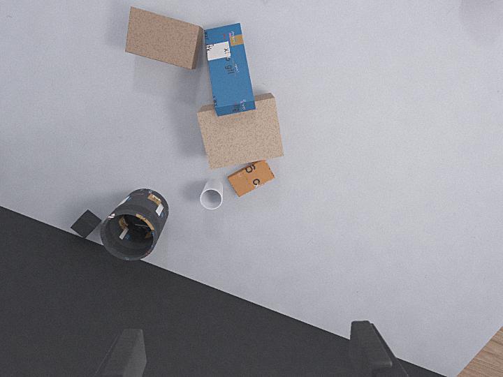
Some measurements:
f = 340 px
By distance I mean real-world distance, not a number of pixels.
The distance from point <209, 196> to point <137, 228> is 0.13 m.
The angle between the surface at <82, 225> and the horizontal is 0°.
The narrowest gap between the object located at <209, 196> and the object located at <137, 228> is 0.06 m.
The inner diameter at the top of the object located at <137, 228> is 0.07 m.
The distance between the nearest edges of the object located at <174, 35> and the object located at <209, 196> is 0.16 m.
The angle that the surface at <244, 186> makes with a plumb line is 90°.
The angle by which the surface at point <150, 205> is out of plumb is 1°.
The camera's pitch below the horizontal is 70°.
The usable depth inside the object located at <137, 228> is 0.09 m.
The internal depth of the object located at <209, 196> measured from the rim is 0.05 m.
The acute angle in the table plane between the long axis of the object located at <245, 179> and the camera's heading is 64°.
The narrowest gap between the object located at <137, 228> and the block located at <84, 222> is 0.04 m.
